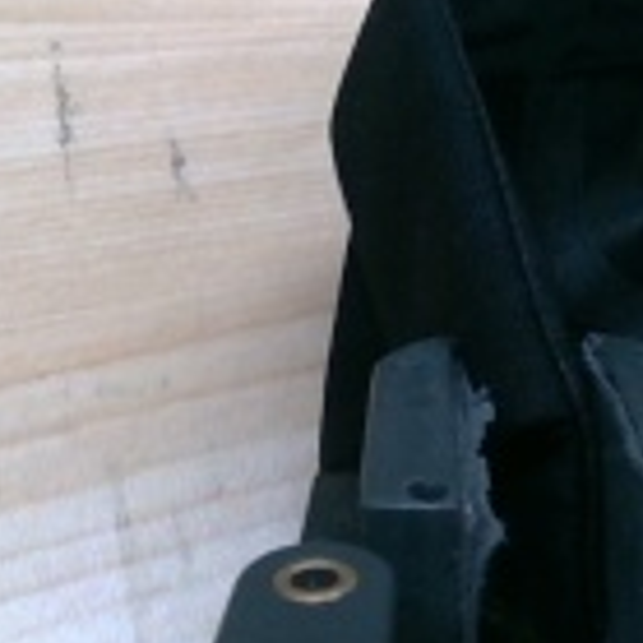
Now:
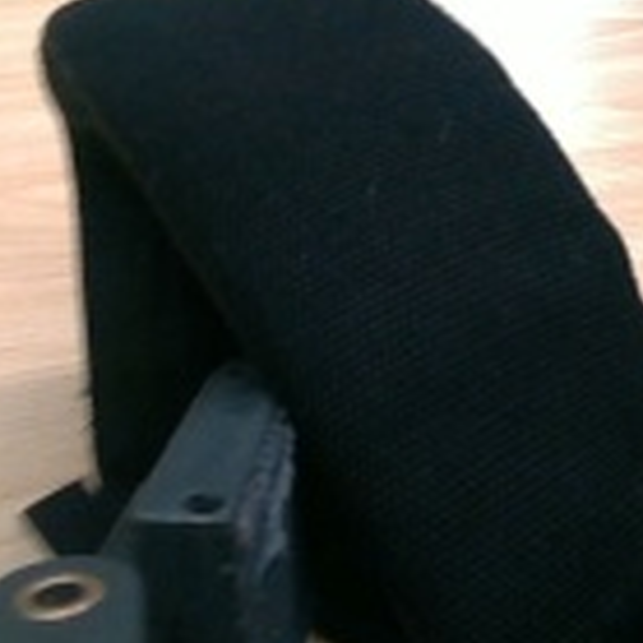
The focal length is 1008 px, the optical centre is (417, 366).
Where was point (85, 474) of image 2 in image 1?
hidden
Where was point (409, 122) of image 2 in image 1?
moved
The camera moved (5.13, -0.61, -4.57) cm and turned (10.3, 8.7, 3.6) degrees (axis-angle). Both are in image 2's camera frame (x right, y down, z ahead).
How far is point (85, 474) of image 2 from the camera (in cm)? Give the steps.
In image 1: hidden, so can't triangulate
Depth ~ 23.6 cm
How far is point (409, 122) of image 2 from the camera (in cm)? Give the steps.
In image 1: it moved, so can't triangulate
Depth ~ 10.5 cm
